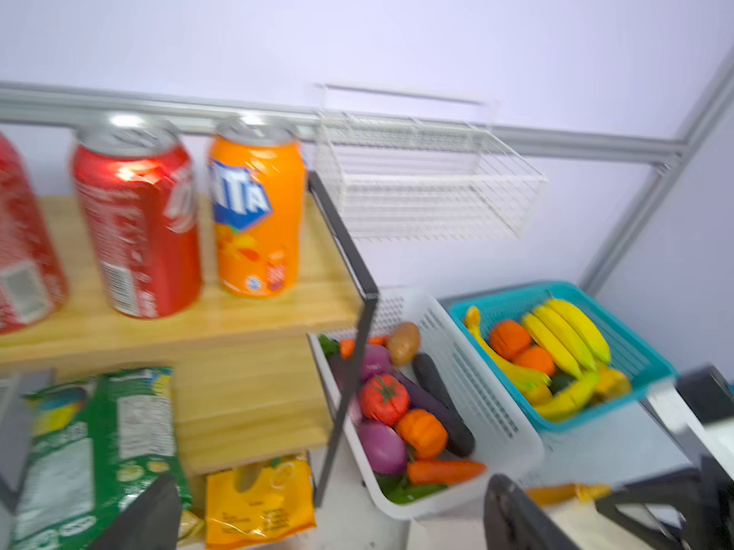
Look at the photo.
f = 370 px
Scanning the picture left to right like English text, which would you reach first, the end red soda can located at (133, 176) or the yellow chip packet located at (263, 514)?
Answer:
The end red soda can
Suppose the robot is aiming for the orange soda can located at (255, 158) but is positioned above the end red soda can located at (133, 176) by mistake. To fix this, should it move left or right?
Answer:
Right
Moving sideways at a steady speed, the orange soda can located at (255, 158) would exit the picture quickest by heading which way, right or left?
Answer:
Left
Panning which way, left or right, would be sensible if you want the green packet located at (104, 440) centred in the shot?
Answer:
Left
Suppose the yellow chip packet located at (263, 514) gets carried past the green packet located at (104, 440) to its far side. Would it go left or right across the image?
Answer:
Left
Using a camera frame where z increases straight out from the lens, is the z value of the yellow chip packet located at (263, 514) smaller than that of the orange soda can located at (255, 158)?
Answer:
No
